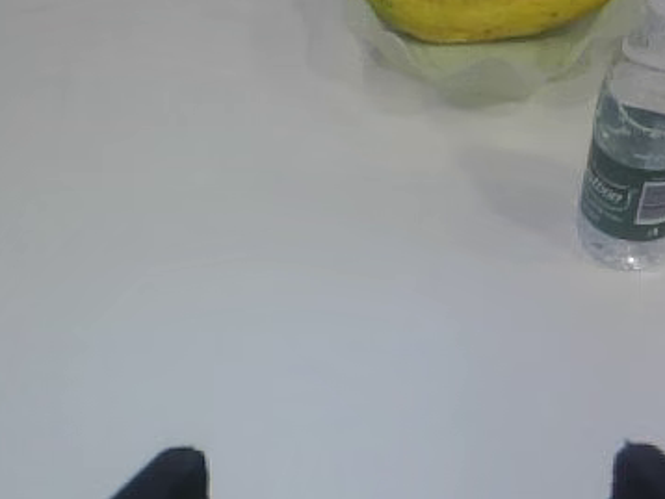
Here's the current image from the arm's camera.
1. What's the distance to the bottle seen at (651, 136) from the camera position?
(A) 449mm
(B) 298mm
(A) 449mm
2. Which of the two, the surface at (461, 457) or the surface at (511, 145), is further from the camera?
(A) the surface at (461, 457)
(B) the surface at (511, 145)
(B) the surface at (511, 145)
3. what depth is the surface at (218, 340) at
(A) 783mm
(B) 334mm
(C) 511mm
(C) 511mm
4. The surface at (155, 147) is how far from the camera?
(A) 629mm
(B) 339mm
(A) 629mm
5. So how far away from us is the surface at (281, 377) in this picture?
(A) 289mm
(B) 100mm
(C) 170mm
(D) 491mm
(D) 491mm
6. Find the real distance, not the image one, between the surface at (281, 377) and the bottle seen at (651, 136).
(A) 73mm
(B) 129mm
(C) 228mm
(C) 228mm
